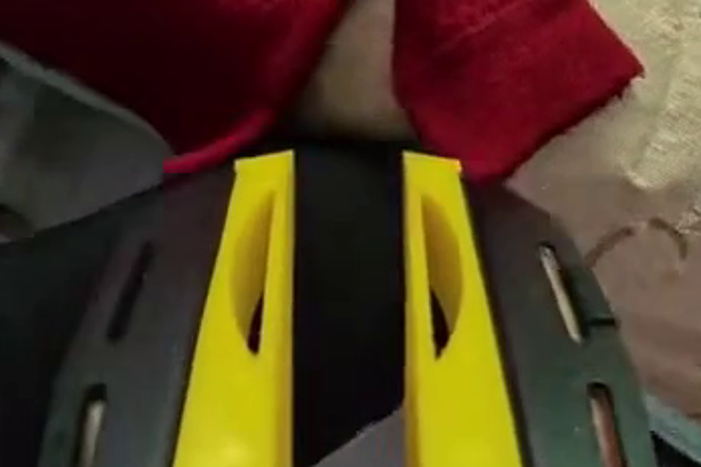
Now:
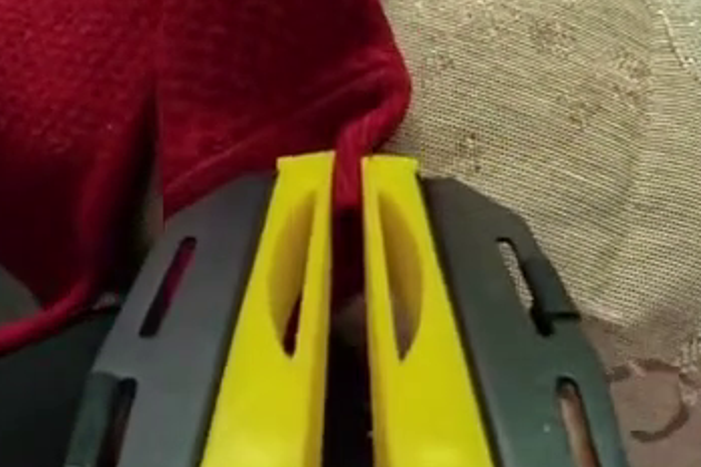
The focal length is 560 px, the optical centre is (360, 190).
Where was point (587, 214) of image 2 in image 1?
[634, 112]
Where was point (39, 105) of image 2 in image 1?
out of view
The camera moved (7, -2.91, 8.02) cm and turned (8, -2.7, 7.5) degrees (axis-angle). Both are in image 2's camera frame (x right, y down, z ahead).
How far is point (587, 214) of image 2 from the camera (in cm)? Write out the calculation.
Same point in image 1: (634, 112)
Lens distortion: too large to triangulate
Depth by eye ≈ 18.1 cm
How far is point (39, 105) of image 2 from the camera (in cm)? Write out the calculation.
Same point in image 1: out of view, so can't triangulate
Depth by eye ≈ 20.2 cm
